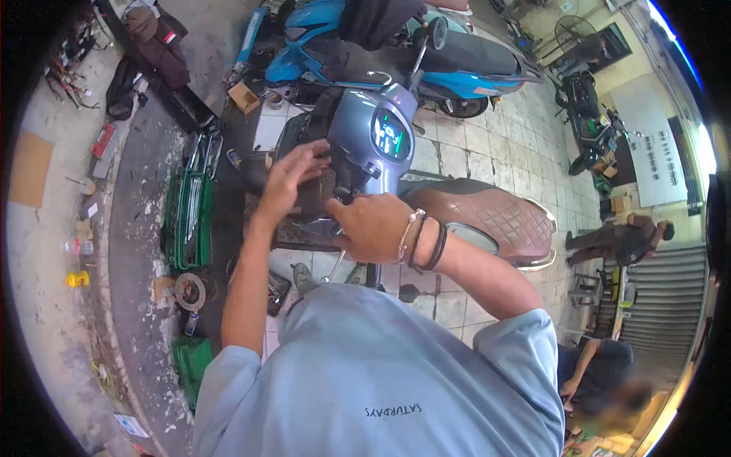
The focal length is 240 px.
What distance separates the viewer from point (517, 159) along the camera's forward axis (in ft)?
6.64

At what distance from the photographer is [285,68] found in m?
1.26

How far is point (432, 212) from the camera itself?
870 millimetres

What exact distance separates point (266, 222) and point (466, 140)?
1975 mm

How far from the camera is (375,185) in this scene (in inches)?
21.07

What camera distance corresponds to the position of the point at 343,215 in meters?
0.30

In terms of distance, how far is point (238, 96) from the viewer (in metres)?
1.35

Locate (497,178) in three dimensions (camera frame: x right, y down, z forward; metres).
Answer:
(1.201, -0.437, 1.897)

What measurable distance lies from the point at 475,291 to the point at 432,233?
9.8 centimetres

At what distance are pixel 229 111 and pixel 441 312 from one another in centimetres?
223.3

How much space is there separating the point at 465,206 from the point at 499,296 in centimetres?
68.7

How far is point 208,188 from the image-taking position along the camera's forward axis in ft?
3.85

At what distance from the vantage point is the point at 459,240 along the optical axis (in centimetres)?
26.4

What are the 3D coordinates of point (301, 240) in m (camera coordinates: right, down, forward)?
(-0.405, 0.086, 1.399)

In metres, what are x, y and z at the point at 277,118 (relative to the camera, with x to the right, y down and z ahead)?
(-0.645, -0.778, 1.476)

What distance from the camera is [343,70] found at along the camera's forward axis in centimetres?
123.2

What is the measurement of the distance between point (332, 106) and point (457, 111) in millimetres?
1352

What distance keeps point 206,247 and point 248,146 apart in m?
0.75
